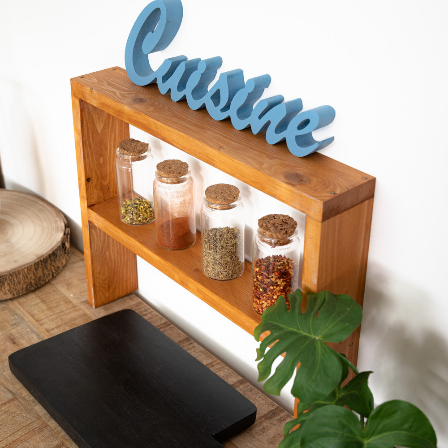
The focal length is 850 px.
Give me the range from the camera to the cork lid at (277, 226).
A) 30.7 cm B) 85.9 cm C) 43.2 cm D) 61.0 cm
B)

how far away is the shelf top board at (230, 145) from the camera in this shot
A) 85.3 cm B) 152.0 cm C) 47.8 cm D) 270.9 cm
A)

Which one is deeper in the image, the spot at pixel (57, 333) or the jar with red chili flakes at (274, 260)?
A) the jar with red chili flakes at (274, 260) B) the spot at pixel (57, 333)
B)

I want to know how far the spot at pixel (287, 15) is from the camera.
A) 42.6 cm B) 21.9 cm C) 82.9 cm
C)

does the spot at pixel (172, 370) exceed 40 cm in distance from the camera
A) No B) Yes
B)

